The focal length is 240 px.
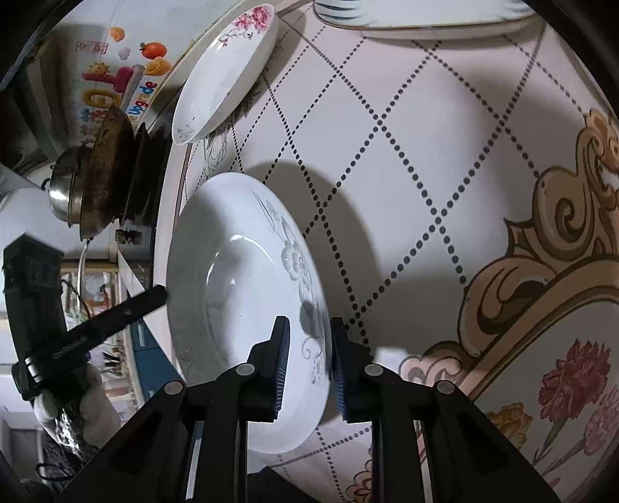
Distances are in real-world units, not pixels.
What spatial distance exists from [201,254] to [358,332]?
0.468ft

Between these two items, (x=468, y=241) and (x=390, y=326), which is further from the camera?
(x=390, y=326)

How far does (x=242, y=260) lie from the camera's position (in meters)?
0.170

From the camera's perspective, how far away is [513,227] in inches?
2.78

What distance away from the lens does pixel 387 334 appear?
0.105 metres

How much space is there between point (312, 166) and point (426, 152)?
0.066 metres

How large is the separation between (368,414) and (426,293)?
0.185 ft

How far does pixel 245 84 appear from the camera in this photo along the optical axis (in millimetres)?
165

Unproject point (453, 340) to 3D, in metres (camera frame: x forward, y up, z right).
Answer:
(0.086, -0.034, 0.062)

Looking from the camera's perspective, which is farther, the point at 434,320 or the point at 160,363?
the point at 160,363

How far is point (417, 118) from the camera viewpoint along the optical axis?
9.4 cm

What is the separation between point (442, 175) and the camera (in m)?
0.088

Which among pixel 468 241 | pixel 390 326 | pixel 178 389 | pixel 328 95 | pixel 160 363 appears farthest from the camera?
pixel 160 363

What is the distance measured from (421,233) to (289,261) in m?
0.076

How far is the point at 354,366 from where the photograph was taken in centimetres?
8.1

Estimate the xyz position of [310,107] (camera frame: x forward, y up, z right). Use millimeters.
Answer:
(136, 101, 0)

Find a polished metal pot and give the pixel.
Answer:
[63,193]

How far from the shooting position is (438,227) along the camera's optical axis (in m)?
0.091

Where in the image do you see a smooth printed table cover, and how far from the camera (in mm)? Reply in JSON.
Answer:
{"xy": [445, 161], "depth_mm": 86}
